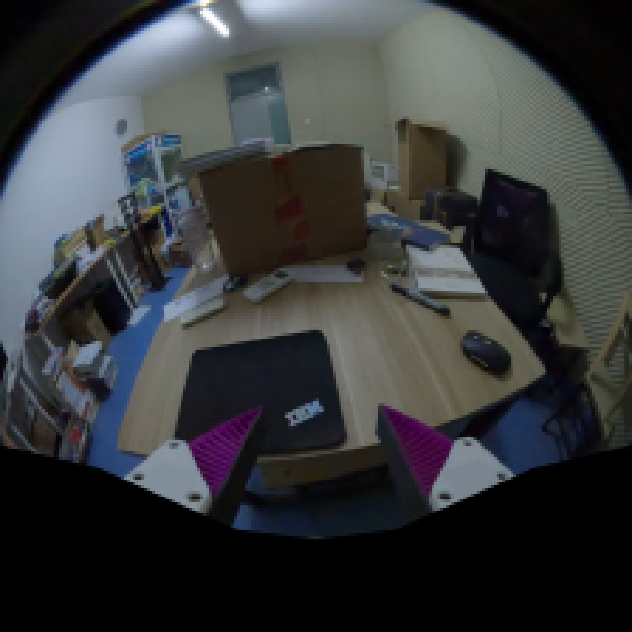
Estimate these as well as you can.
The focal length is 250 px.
(1) Is the distance from the camera to the cardboard box located at 283,204 greater than the distance to the bench located at 368,334? Write 1 for yes and 0 for no.
Solution: 1
(2) Depth order question: does the spot at 153,289 come after the spot at 297,512 going away from the camera? Write 1 for yes and 0 for no.
Solution: 1
(3) Depth estimate for the spot at 306,286, please. Answer in centimetres. Number only.
Solution: 57.7
